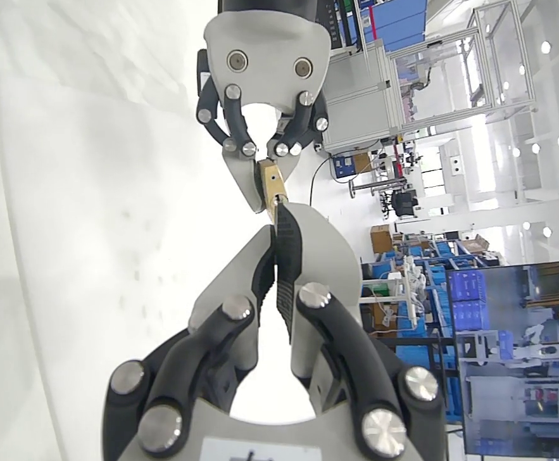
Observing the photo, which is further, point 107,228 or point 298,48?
point 107,228

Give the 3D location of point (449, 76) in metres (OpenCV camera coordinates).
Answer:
(1.640, -1.479, 2.961)

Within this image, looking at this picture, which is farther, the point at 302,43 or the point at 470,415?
the point at 470,415

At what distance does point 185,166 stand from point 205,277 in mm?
114

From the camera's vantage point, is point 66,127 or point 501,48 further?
point 501,48

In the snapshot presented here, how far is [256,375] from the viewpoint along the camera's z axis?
36.6 centimetres

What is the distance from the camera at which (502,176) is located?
18.944ft

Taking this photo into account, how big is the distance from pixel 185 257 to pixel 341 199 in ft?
12.155

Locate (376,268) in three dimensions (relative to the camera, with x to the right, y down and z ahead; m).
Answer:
(1.228, 0.495, 3.992)

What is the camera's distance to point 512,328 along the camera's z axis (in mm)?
1814

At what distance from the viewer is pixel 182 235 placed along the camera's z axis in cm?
28.2

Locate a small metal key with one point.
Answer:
(278, 199)

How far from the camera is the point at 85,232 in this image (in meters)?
0.197

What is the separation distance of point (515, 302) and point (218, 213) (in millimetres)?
2081

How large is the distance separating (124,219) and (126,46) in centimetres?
15.5

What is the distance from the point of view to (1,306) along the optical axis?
0.149 meters

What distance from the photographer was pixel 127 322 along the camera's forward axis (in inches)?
8.57

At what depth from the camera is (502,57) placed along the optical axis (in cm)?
282.9
